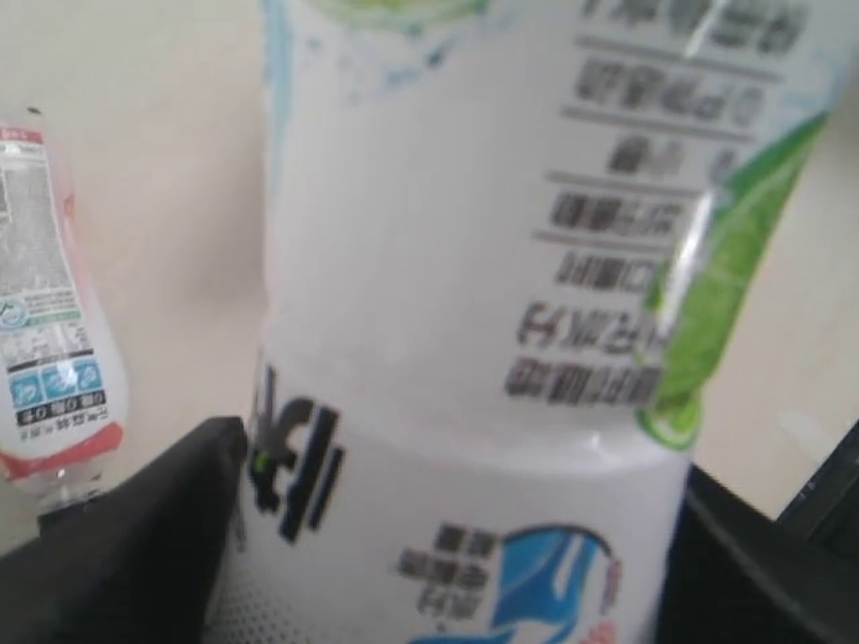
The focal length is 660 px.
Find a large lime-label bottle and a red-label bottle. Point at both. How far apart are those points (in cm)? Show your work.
Large lime-label bottle: at (483, 309), depth ≈ 5.9 cm
Red-label bottle: at (47, 324), depth ≈ 29.2 cm
Offset in the image plane ≈ 17.1 cm
Depth offset = 29.2 − 5.9 = 23.3 cm
Distance = √(offset in the image plane² + depth offset²) = √(17.1² + 23.3²) = 28.9 cm
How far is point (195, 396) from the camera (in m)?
0.353
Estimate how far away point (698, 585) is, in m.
0.085
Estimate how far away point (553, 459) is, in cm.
6.3
